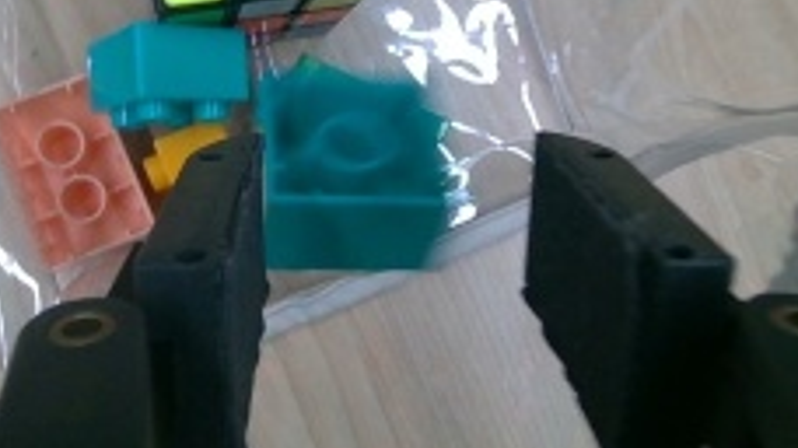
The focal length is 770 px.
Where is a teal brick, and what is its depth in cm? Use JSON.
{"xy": [162, 71], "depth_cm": 18.9}
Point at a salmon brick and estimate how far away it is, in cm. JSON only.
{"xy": [68, 173], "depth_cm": 20.9}
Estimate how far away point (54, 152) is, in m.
0.21
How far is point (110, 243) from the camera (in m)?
0.20
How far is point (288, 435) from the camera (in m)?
0.24
